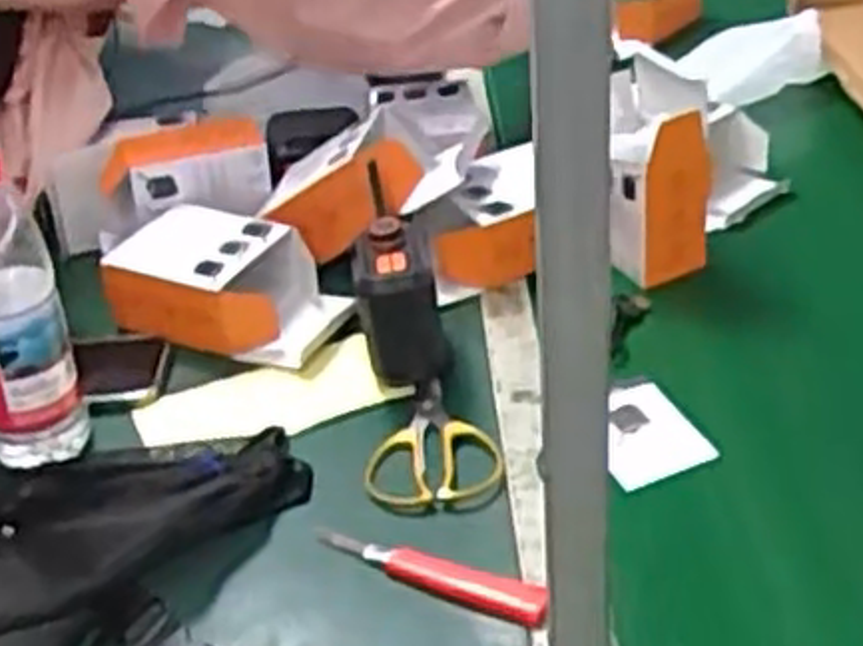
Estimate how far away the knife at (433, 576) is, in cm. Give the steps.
Opposite edges: (320, 536), (548, 612)
Physical size across the view ≈ 14.3 cm
Size in the image = √((548 - 320)² + (612 - 536)²) = 240 px
Focal length ≈ 1280 px
Distance = focal length · physical size / size in the image = 1280 · 14.3 / 240 = 76.3 cm
